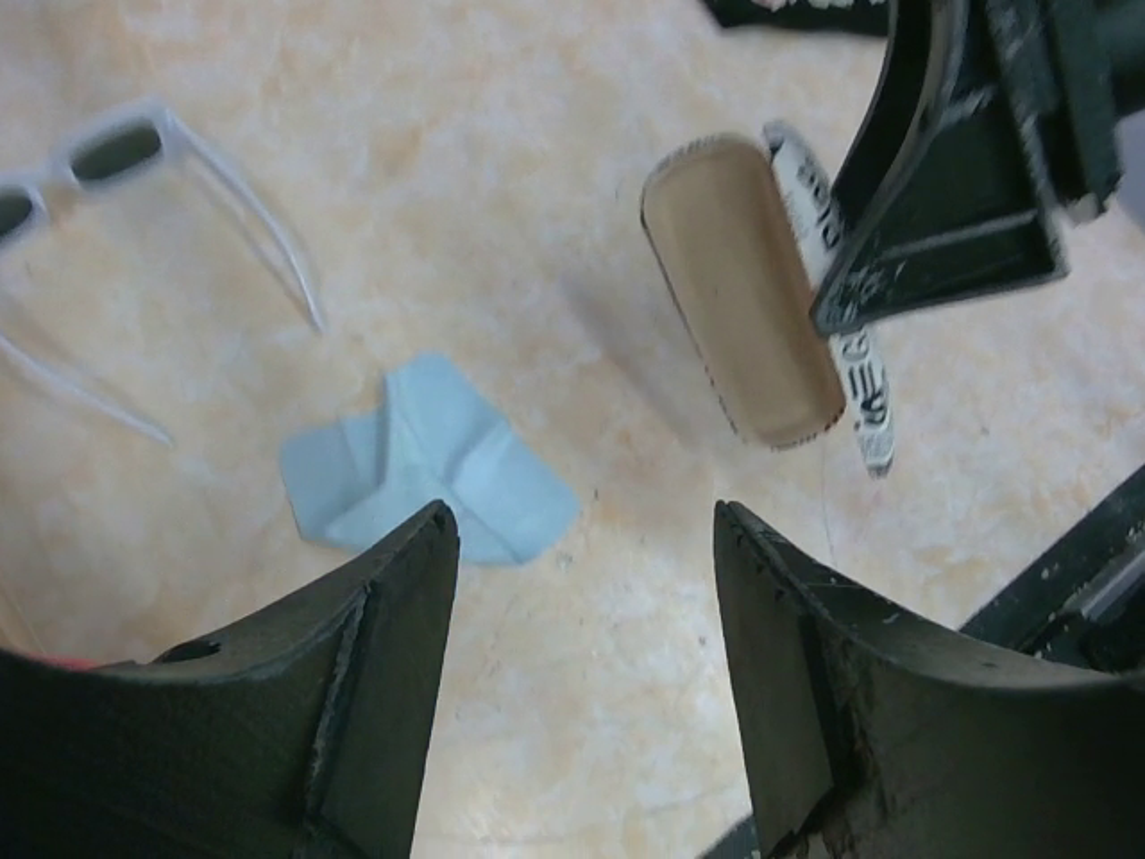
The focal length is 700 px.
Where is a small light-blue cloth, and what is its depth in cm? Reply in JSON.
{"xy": [364, 473], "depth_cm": 38.2}
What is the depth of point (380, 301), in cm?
42.0
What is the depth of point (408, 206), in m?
0.446
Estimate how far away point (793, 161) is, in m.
0.241
